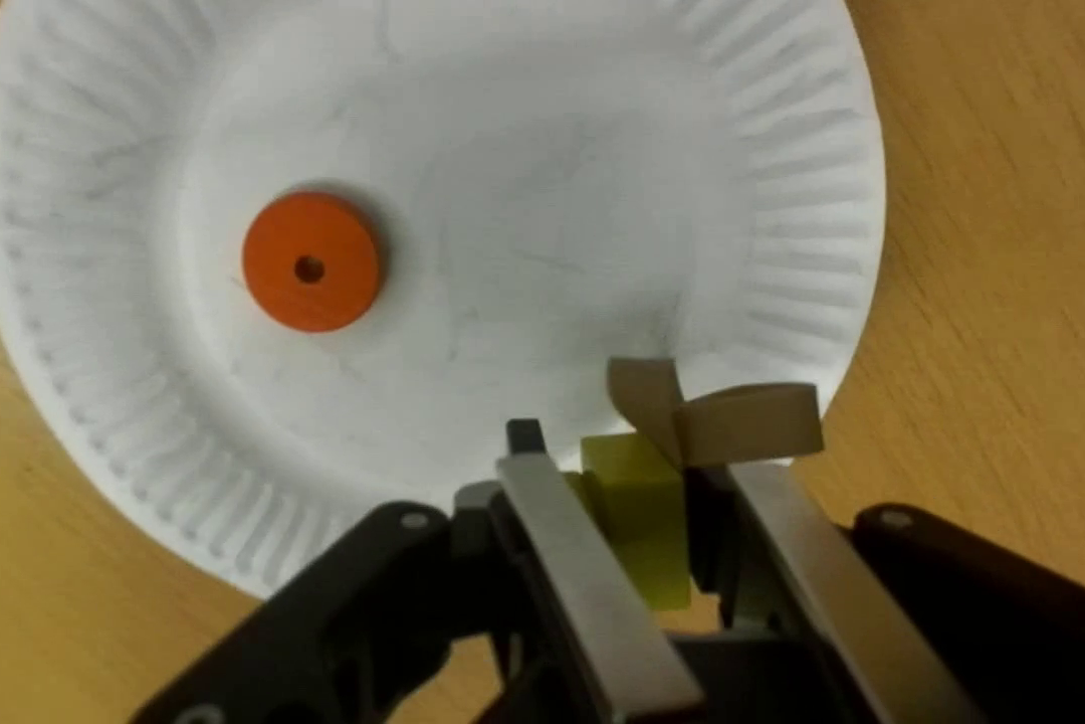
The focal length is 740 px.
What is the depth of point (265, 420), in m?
0.22
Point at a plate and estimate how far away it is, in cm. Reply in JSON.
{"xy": [527, 202], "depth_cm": 19.9}
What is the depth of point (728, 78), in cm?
18.3
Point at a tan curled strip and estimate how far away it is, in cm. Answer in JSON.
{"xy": [748, 424], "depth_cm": 12.2}
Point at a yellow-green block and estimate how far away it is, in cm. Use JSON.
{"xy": [653, 503], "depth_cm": 13.1}
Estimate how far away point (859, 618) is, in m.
0.09
